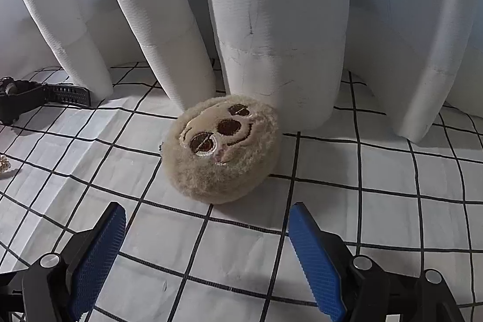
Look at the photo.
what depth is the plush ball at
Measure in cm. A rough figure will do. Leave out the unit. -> 14
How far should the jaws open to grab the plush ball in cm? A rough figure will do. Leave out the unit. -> 7
